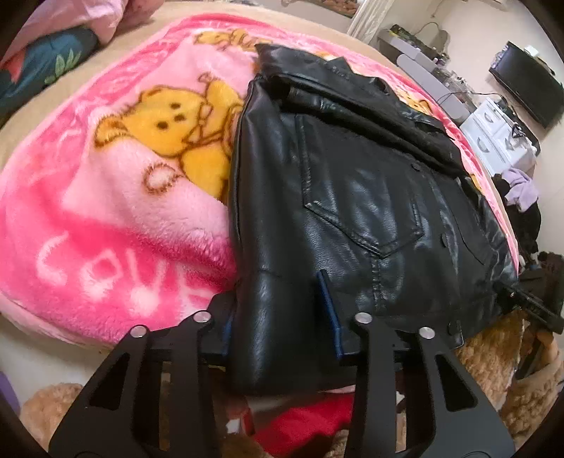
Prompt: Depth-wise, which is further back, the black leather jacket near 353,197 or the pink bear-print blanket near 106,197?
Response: The black leather jacket.

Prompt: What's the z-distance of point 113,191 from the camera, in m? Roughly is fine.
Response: 0.10 metres.

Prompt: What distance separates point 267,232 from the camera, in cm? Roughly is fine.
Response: 11 centimetres.

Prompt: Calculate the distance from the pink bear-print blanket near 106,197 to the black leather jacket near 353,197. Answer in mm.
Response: 180 millimetres.

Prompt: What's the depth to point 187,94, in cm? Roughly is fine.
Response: 20 centimetres.

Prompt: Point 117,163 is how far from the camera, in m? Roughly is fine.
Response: 0.11 metres.

